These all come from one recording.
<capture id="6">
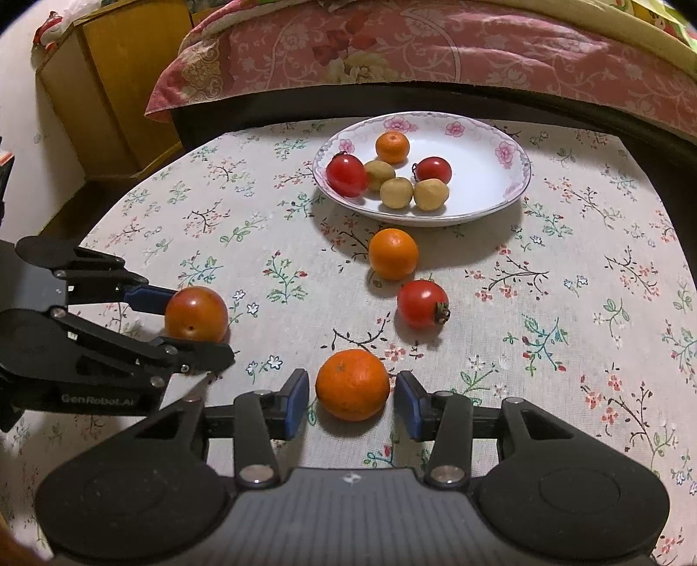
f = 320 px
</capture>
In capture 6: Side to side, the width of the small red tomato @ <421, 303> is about 1.2 inches.
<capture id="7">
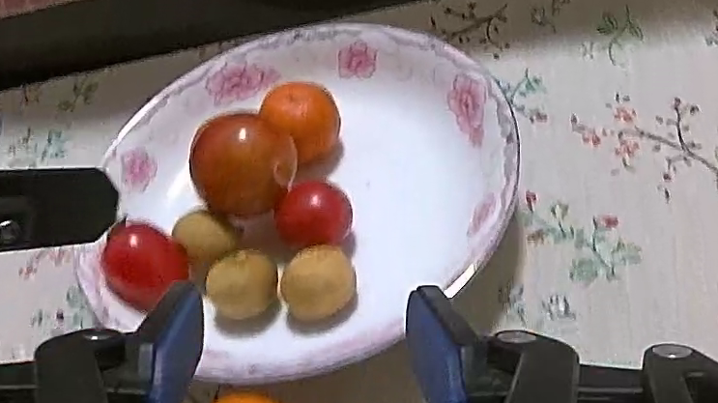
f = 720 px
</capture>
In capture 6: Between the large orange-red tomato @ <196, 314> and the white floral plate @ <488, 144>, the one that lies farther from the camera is the white floral plate.
